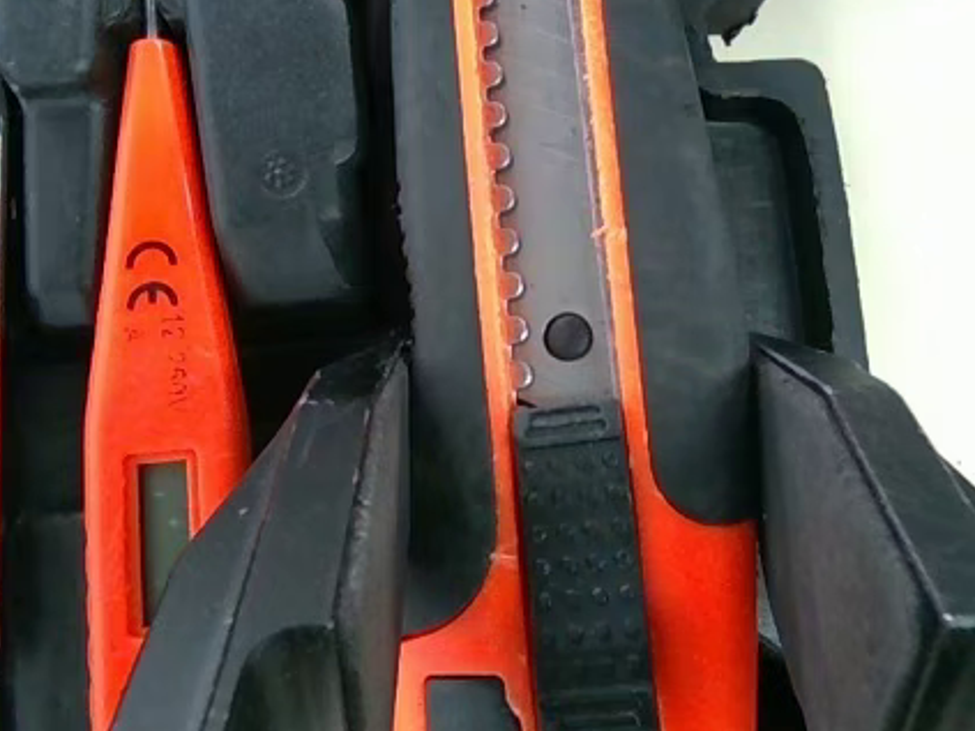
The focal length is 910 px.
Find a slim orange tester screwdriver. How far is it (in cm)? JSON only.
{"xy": [164, 411], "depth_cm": 9.8}
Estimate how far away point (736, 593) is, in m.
0.092
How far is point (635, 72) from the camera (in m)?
0.100
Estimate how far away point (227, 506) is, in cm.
7.9
